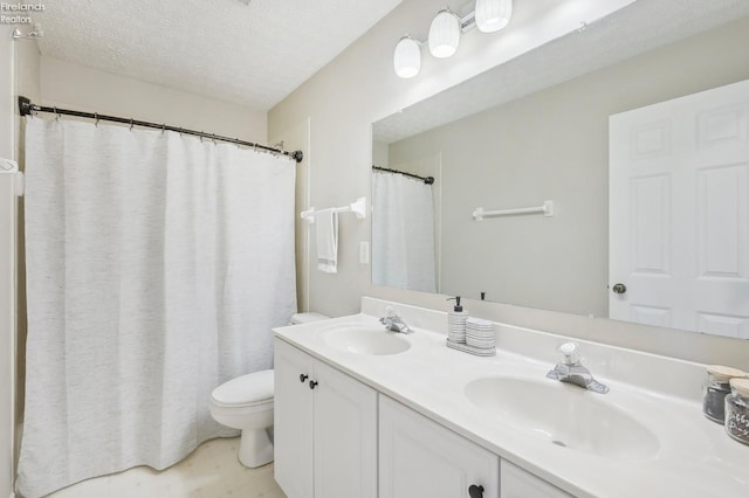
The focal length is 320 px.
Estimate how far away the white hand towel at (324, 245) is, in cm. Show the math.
Edges: (326, 209), (326, 273)
Real span ≈ 38.6 cm
Span in the image = 273 - 209 = 64 px
Depth = focal length * real span / span in the image = 320 * 38.6 / 64 = 193.0 cm
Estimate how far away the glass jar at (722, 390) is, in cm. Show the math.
Edges: (722, 365), (722, 424)
Real span ≈ 12.5 cm
Span in the image = 424 - 365 = 59 px
Depth = focal length * real span / span in the image = 320 * 12.5 / 59 = 67.8 cm
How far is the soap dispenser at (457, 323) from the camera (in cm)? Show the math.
Edges: (458, 295), (456, 344)
Real span ≈ 18.0 cm
Span in the image = sqrt((458 - 456)^2 + (344 - 295)^2) = 49 px
Depth = focal length * real span / span in the image = 320 * 18.0 / 49 = 117.6 cm
